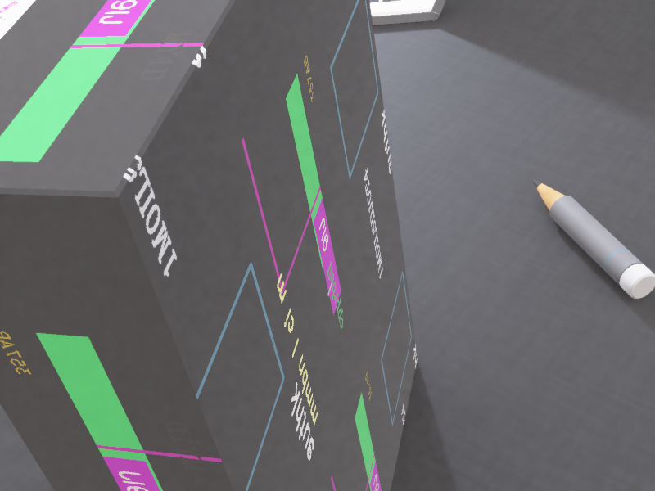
Q: How far do you reckon the surface at x=27, y=262 is from the marker near x=598, y=243, in centimetres? Return JSON.
A: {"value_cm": 38.8}
Q: What depth does the camera see the marker near x=598, y=243 at, in centimetres? Return JSON.
A: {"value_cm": 51.3}
Q: What's the camera's distance to the surface at x=389, y=452, in centimetres? Return JSON.
A: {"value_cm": 42.8}
Q: the surface at x=27, y=262 or the surface at x=393, y=11 nearer to camera
Return JSON.
A: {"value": "surface at x=27, y=262"}
